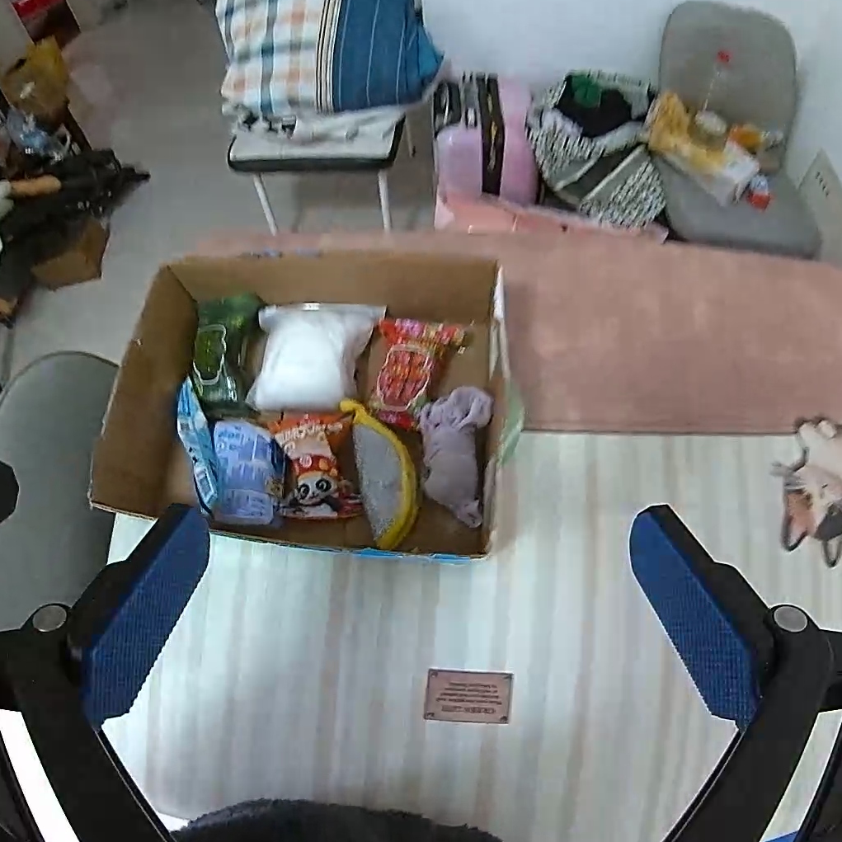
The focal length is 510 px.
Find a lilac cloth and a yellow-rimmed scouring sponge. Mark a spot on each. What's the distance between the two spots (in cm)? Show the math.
Lilac cloth: at (455, 443), depth ≈ 41.3 cm
Yellow-rimmed scouring sponge: at (387, 472), depth ≈ 42.2 cm
Gap in the image plane ≈ 6.2 cm
Depth gap = 42.2 - 41.3 = 0.9 cm
Distance = √(gap in the image plane² + depth gap²) = √(6.2² + 0.9²) = 6.3 cm
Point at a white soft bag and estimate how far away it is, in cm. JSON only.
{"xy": [311, 354], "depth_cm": 46.2}
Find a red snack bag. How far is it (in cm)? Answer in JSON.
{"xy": [414, 373], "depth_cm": 46.1}
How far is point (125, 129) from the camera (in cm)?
201.1
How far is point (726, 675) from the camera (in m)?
0.063
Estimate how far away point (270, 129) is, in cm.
112.9
